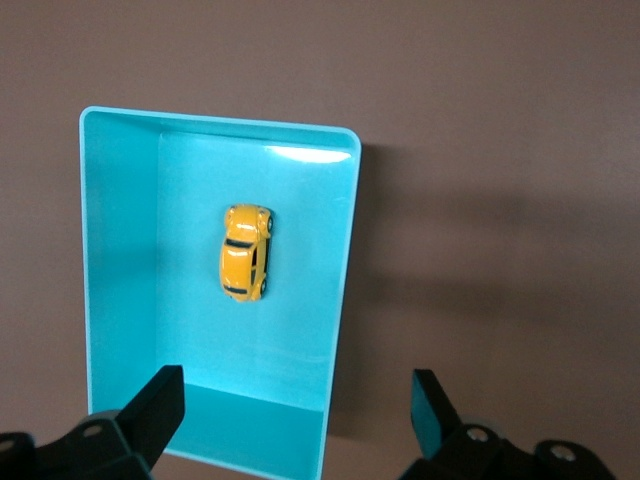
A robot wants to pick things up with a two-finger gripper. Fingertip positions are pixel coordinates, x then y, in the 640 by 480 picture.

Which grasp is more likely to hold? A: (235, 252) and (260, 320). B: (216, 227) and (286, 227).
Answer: B

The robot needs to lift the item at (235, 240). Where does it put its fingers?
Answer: [[213, 238], [289, 244]]

